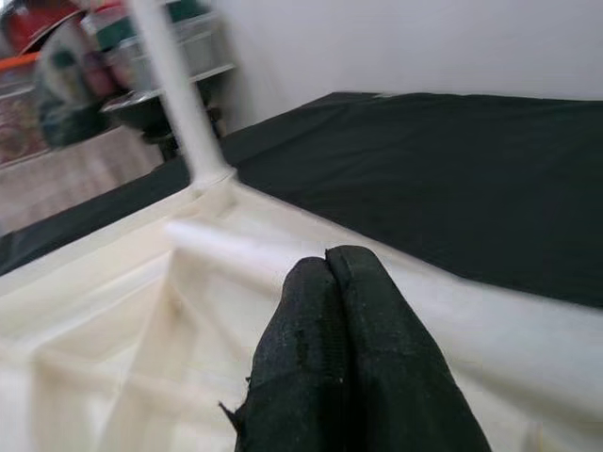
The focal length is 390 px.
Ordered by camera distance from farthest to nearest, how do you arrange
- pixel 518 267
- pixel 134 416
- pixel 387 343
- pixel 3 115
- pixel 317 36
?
pixel 3 115 → pixel 317 36 → pixel 518 267 → pixel 134 416 → pixel 387 343

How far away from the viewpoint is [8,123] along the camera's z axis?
3.560ft

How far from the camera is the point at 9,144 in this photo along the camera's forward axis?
1100mm

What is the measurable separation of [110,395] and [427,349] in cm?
21.4

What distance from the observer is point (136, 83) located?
101.0cm

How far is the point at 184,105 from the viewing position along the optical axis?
40.7 centimetres

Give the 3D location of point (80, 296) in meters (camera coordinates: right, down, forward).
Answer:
(-0.187, 0.059, 0.320)

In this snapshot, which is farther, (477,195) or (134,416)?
(477,195)

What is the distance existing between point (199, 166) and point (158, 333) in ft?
0.764

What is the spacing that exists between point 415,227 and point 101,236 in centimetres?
31.9

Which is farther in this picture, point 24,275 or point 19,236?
point 19,236

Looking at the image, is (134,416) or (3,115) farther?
(3,115)

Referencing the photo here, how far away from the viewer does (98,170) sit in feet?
4.000

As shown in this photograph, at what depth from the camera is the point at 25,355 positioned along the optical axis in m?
0.261

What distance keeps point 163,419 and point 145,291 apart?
12.7cm

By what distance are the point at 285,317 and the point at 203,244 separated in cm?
23.2

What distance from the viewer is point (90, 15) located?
123.0cm

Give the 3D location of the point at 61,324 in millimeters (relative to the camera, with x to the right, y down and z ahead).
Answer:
(-184, 75, 289)

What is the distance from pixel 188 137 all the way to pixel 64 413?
0.961 feet

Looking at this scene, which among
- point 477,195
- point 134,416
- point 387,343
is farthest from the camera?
point 477,195

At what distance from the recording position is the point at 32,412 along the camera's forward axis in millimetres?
216

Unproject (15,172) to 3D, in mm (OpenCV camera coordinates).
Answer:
(-836, -154, 1104)

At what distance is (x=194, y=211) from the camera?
41.3 centimetres
